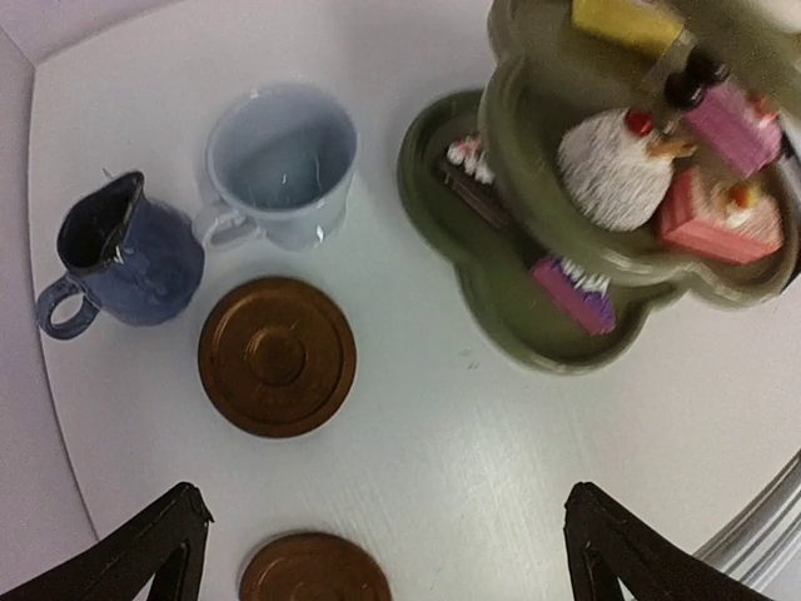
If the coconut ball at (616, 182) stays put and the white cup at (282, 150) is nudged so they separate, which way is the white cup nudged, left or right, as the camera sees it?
Left.
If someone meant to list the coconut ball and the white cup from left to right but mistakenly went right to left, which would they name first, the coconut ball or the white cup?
The coconut ball.
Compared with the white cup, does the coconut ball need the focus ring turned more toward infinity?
No.
